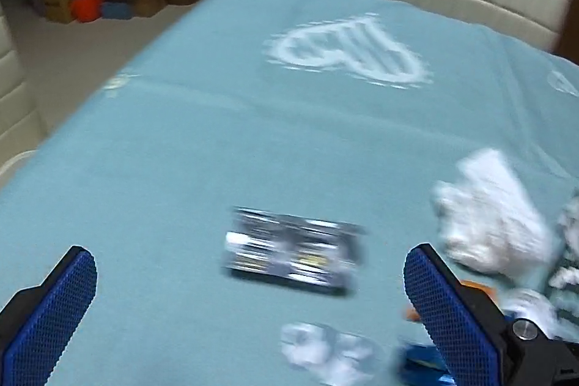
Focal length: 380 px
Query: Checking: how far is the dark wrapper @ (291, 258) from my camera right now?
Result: ~21.2cm
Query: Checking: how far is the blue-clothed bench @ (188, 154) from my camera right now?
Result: ~27.6cm
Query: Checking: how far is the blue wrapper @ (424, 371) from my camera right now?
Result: ~15.2cm
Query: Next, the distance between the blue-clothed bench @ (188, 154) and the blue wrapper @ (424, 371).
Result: ~21.2cm
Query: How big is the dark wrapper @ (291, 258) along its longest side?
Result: ~8.2cm
